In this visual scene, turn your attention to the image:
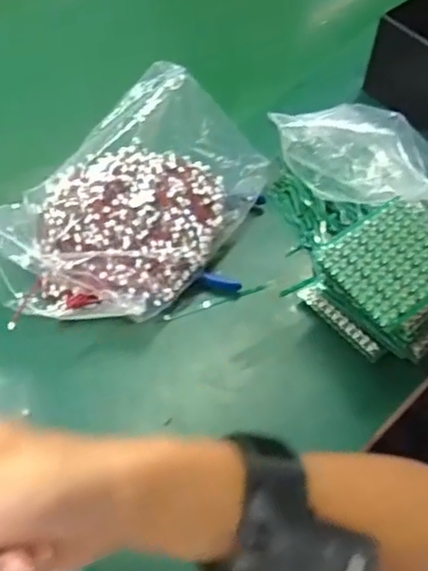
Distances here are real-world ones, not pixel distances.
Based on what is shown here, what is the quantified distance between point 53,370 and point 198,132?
9.23 inches

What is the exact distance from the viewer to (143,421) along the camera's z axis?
499 mm

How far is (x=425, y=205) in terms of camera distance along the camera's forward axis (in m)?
0.567

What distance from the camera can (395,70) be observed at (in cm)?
62.9

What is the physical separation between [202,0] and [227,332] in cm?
59.0

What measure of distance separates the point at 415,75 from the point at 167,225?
1.016 feet

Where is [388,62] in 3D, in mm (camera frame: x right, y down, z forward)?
(175, -223, 629)

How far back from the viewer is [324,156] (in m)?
0.600

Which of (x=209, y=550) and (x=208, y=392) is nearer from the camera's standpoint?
(x=209, y=550)

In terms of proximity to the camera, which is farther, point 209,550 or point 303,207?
point 303,207

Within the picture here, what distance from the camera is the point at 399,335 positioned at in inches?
17.55

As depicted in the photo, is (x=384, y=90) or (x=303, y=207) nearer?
(x=303, y=207)

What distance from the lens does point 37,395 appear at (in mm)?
508

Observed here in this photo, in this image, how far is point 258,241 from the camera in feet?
1.827

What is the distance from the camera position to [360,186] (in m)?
0.557

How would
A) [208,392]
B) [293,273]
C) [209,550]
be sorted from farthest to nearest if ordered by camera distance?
[293,273] → [208,392] → [209,550]

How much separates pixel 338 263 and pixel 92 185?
197 mm

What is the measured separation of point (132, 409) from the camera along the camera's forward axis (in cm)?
50.2

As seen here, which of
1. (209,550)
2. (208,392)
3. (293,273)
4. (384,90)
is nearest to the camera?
(209,550)

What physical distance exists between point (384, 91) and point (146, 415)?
1.348 feet

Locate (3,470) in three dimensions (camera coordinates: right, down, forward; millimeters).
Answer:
(-82, 72, 246)

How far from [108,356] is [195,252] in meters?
0.108

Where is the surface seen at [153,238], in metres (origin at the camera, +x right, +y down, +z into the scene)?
(-0.048, -0.037, 0.499)
